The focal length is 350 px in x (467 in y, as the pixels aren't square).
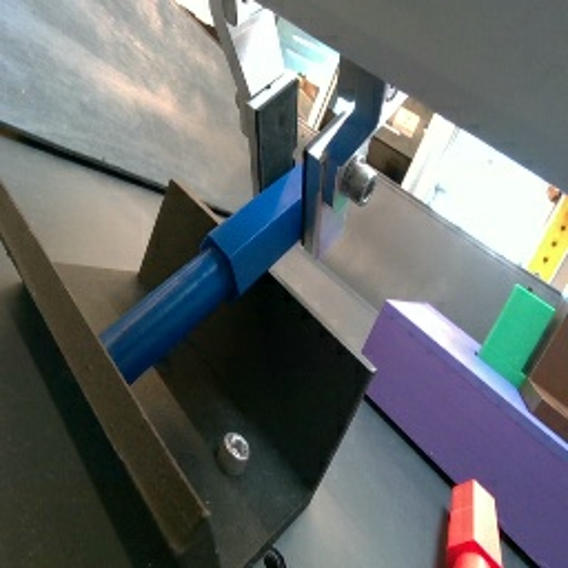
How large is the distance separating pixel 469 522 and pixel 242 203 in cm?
38.6

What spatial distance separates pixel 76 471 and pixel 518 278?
539 mm

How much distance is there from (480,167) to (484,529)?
3.220 m

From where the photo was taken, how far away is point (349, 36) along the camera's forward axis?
0.074 metres

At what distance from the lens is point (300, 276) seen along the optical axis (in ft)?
1.420

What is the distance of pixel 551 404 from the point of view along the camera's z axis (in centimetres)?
21.0

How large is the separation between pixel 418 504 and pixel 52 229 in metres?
0.221

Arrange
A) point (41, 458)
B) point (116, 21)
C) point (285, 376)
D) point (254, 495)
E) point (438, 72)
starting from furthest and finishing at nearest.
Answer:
point (116, 21), point (285, 376), point (254, 495), point (41, 458), point (438, 72)

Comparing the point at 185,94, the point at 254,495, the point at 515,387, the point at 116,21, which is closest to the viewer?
the point at 254,495

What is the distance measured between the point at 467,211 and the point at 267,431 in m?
3.178

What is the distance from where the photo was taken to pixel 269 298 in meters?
0.139

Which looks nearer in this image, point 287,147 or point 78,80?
point 287,147

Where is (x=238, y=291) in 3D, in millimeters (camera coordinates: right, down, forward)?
(-14, 2, 123)

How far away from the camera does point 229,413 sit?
0.445 feet

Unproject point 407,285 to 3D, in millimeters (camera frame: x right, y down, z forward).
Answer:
(195, 2, 521)

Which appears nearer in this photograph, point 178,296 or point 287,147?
point 178,296

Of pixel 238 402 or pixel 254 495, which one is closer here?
pixel 254 495

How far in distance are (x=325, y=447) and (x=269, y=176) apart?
86mm

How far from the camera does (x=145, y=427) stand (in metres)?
0.062

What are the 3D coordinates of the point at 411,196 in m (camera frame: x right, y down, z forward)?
(0.210, -0.103, 0.541)

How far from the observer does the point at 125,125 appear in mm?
323

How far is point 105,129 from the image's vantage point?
30.4 centimetres

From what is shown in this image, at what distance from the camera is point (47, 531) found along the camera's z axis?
0.078 m
